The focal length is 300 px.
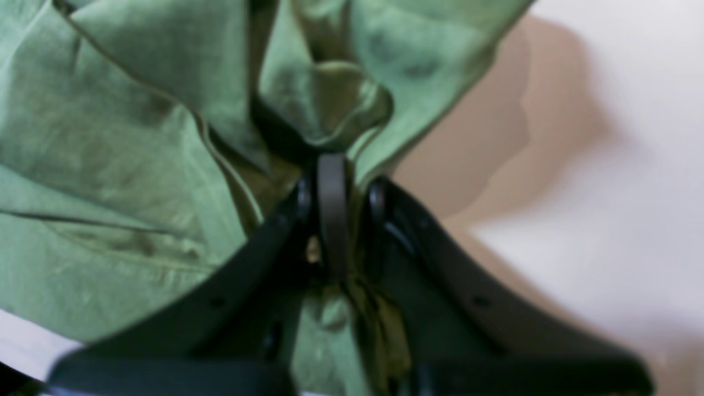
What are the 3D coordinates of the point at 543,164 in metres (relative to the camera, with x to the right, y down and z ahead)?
(0.072, -0.013, 0.114)

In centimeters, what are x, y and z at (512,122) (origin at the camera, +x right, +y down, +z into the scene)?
(5.9, -2.8, 11.2)

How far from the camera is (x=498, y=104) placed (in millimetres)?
111

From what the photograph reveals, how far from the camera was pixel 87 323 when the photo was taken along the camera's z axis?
0.130 m

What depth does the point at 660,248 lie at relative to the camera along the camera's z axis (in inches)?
4.64

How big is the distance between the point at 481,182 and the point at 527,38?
53 millimetres

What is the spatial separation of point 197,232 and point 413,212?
8.6cm

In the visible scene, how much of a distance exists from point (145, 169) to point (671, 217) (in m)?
0.206

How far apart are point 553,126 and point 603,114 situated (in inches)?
0.70

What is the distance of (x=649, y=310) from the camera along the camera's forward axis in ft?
0.405

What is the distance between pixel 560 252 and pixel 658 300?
0.154 feet

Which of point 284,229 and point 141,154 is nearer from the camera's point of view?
point 284,229

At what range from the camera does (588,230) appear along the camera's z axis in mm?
119

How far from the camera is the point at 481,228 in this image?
12.1 centimetres

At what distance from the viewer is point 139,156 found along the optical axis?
0.387ft

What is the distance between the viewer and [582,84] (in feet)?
0.352

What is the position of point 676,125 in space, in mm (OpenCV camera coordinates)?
(118, -27, 108)

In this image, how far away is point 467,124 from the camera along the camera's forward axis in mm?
113

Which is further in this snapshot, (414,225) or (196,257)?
(196,257)

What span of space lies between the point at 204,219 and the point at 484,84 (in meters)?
0.117
